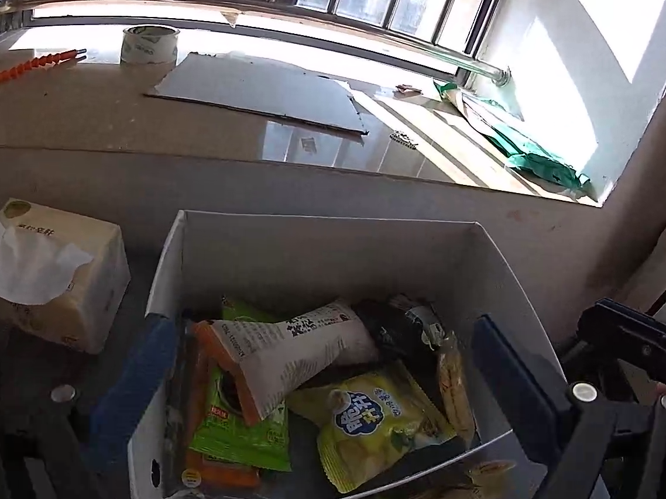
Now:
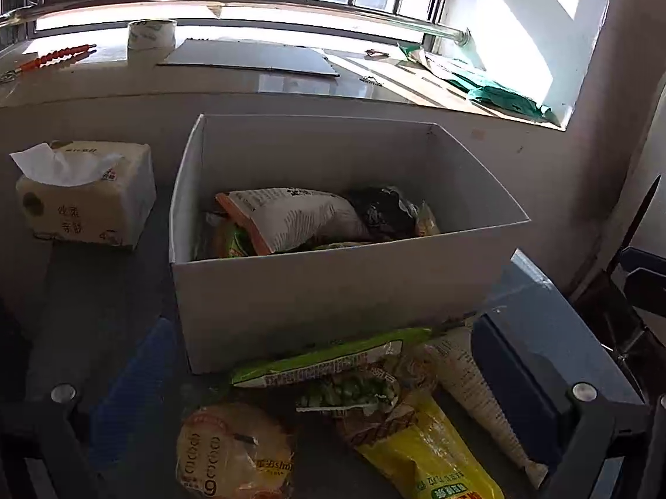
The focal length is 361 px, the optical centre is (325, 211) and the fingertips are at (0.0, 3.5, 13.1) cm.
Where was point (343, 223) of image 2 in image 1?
[352, 353]
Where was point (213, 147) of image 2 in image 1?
[197, 248]
